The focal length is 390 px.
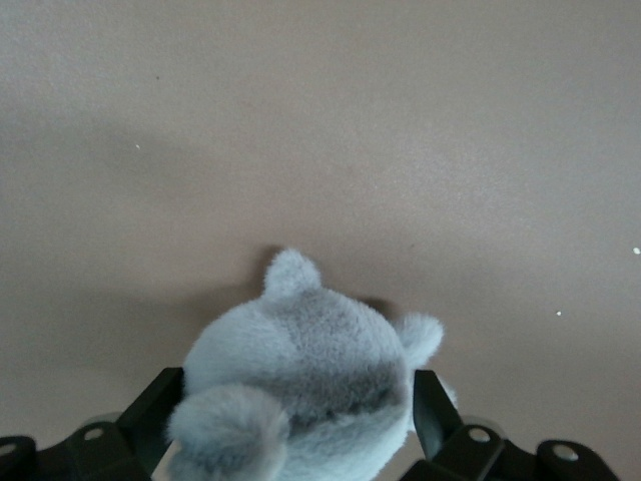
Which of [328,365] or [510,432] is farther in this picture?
[510,432]

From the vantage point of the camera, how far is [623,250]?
8.35 inches

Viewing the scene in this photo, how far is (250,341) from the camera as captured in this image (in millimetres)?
131

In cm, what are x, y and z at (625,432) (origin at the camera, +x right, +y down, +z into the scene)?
(18.7, 11.6, 23.9)

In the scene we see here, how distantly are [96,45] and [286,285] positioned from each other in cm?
11.8

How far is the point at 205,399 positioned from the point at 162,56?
0.129 meters

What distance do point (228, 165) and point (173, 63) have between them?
4.5cm

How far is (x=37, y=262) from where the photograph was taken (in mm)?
158

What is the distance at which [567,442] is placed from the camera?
98 millimetres

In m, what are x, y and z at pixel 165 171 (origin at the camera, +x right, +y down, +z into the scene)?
(-0.065, -0.030, 0.160)

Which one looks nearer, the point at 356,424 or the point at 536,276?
the point at 356,424

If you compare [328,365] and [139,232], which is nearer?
[328,365]

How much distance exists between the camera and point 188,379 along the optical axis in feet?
0.450

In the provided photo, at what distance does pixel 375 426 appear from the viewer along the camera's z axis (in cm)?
13.1

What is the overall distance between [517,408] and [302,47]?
0.721 feet

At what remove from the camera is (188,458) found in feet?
0.342

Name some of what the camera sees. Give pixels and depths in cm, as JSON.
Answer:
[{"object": "small grey plush toy", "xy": [300, 371], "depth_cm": 12.8}]

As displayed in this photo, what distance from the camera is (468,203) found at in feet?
0.620
